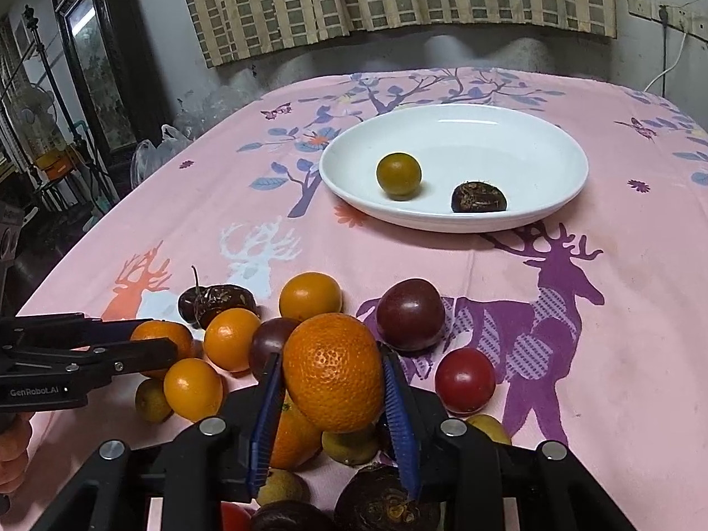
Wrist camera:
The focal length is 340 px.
> So that the arms' paths don't cross, which object should the left-hand arm in the image handle, the dark purple tomato located at (x=268, y=340) or the red tomato located at (x=464, y=378)?
The dark purple tomato.
> Filling the blank in 'the dark brown round fruit located at (x=411, y=315) is to the ___ of the dark purple tomato located at (x=268, y=340)', which word makes it true, right or left?
Right.
